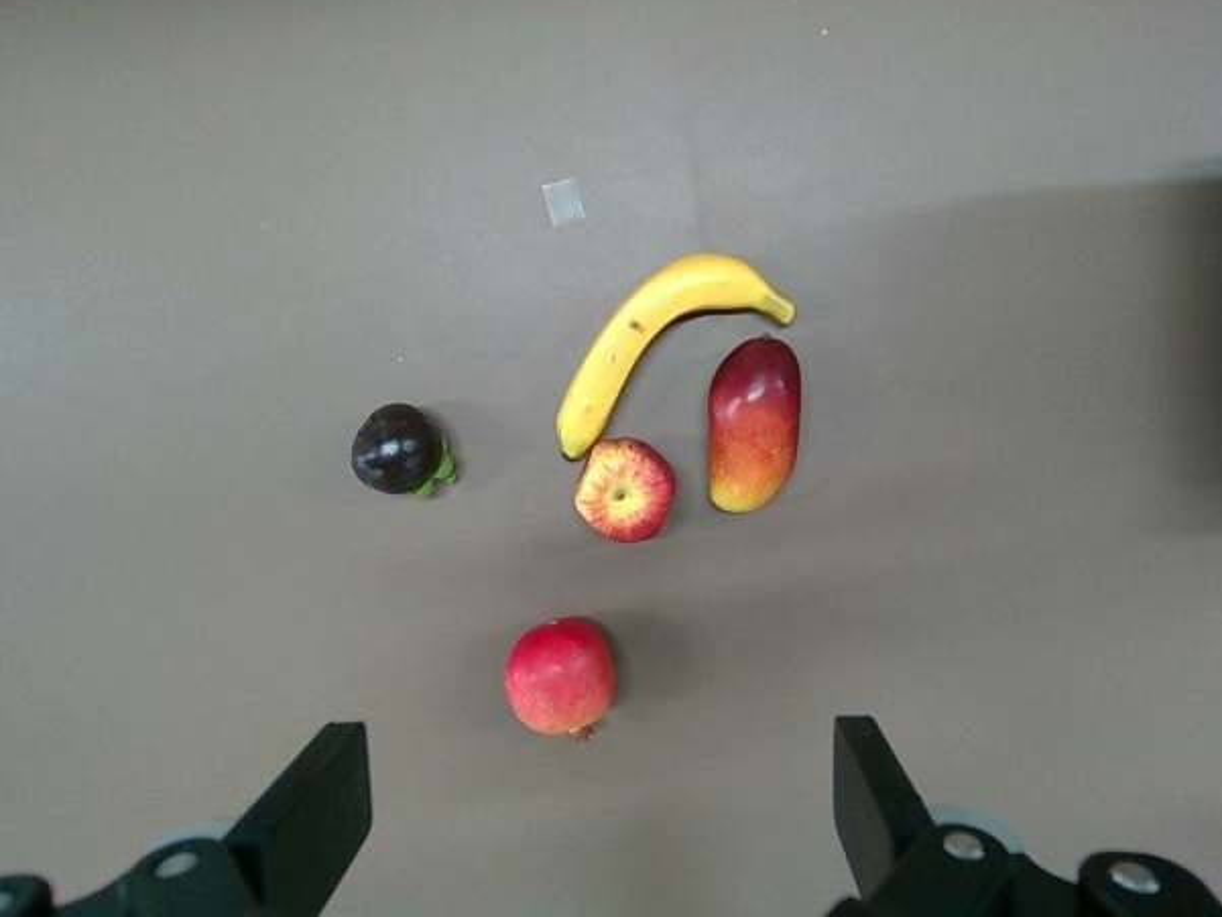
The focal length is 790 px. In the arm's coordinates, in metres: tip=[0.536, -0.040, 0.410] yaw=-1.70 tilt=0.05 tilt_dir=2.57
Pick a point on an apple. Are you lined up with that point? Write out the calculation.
Apple: at (625, 488)
Spot straight below the gripper: (653, 458)
Gap right in the picture ≈ -0.019 m
Gap up in the picture ≈ -0.018 m
Picture right, in the arm's axes = (cos(yaw), sin(yaw)) = (cos(-1.70), sin(-1.70)) = (-0.129, -0.992)
Picture up, in the arm's axes = (-sin(yaw), cos(yaw)) = (0.992, -0.129)
Move = gap right × picture right + gap up × picture up = -0.019 × (-0.129, -0.992) + (-0.018) × (0.992, -0.129) = (-0.015, 0.021) m
Target = tip + move = (0.536, -0.040) + (-0.015, 0.021) = (0.521, -0.019) m
Length of the move = √((-0.015)² + 0.021²) = 0.026 m
Lined up (within 0.02 m)? 0.026 ≥ 0.02, so no
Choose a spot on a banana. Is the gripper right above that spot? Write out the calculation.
Banana: at (706, 281)
Spot straight below the gripper: (653, 458)
Gap right in the picture ≈ 0.038 m
Gap up in the picture ≈ 0.118 m
Picture right, in the arm's axes = (cos(yaw), sin(yaw)) = (cos(-1.70), sin(-1.70)) = (-0.129, -0.992)
Picture up, in the arm's axes = (-sin(yaw), cos(yaw)) = (0.992, -0.129)
Move = gap right × picture right + gap up × picture up = 0.038 × (-0.129, -0.992) + 0.118 × (0.992, -0.129) = (0.112, -0.053) m
Target = tip + move = (0.536, -0.040) + (0.112, -0.053) = (0.648, -0.093) m
Length of the move = √(0.112² + (-0.053)²) = 0.124 m
Lined up (within 0.02 m)? 0.124 ≥ 0.02, so no
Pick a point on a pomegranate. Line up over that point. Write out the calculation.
Pomegranate: at (558, 663)
Spot straight below the gripper: (653, 458)
Gap right in the picture ≈ -0.068 m
Gap up in the picture ≈ -0.139 m
Picture right, in the arm's axes = (cos(yaw), sin(yaw)) = (cos(-1.70), sin(-1.70)) = (-0.129, -0.992)
Picture up, in the arm's axes = (-sin(yaw), cos(yaw)) = (0.992, -0.129)
Move = gap right × picture right + gap up × picture up = -0.068 × (-0.129, -0.992) + (-0.139) × (0.992, -0.129) = (-0.129, 0.085) m
Target = tip + move = (0.536, -0.040) + (-0.129, 0.085) = (0.407, 0.045) m
Length of the move = √((-0.129)² + 0.085²) = 0.154 m
Already lined up (within 0.02 m)? 0.154 ≥ 0.02, so no
